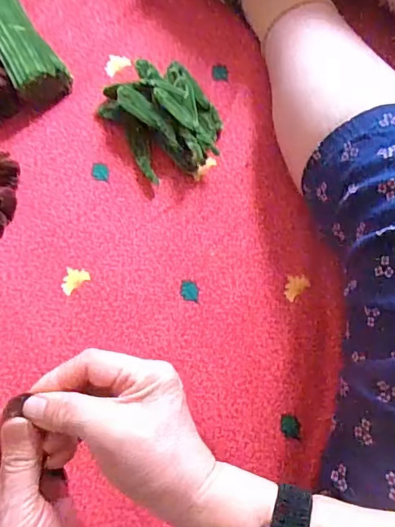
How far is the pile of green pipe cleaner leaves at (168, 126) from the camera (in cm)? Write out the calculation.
Endpoints: (136, 59), (212, 161)
Physical span ≈ 12.5 cm
Apparent span = √((212 - 136)² + (161 - 59)²) = 127 px
Focal length ≈ 480 px
Depth = focal length · physical span / apparent span = 480 · 12.5 / 127 = 47.2 cm
